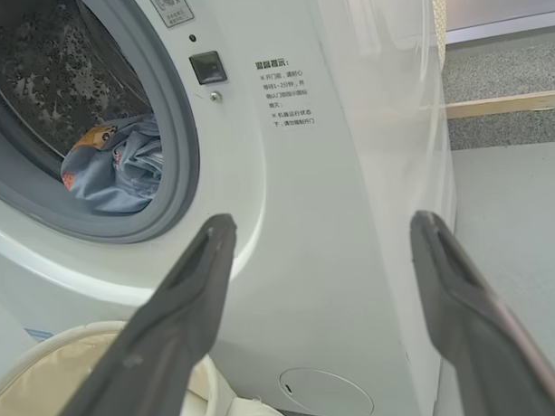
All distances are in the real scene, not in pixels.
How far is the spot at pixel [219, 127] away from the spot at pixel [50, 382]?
~40.6 centimeters
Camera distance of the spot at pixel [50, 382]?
~55.8 centimeters
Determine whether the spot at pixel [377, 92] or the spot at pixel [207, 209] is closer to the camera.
The spot at pixel [377, 92]
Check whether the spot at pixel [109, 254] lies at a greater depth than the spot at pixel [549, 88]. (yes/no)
No
